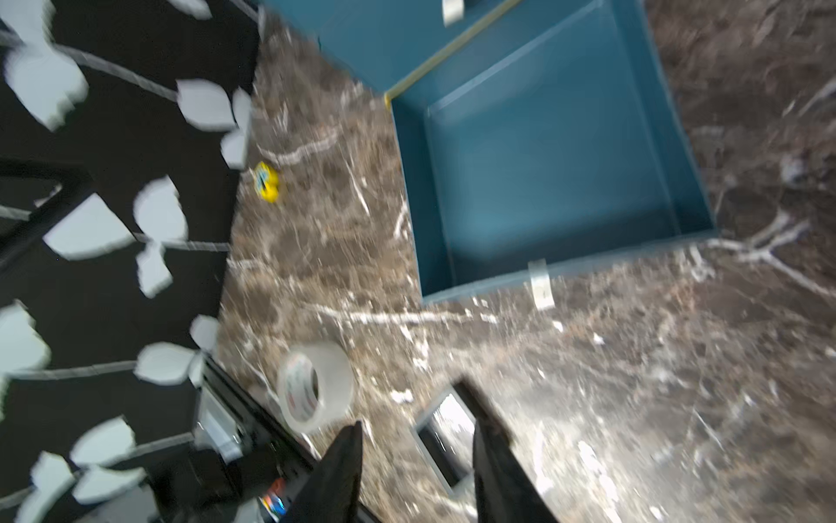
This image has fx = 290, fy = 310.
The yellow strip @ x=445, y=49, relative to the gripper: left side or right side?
That's right.
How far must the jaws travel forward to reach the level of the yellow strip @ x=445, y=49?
The yellow strip @ x=445, y=49: 8.8 in.
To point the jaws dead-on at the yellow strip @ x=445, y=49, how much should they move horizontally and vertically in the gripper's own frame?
Move the gripper 0.9 in to the right and 5.1 in up.
